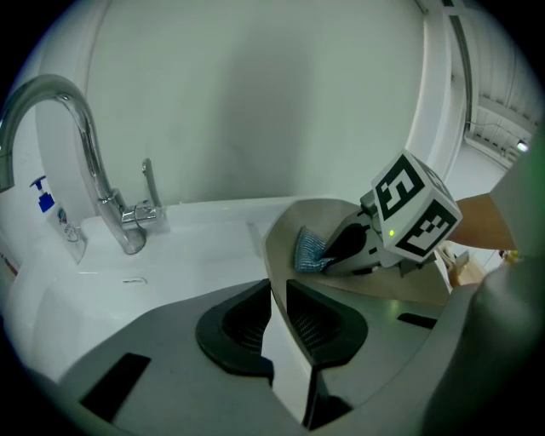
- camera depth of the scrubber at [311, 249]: 8.2 inches
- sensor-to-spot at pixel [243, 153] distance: 12.5 inches
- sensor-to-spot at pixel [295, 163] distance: 14.9 inches
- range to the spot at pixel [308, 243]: 8.4 inches
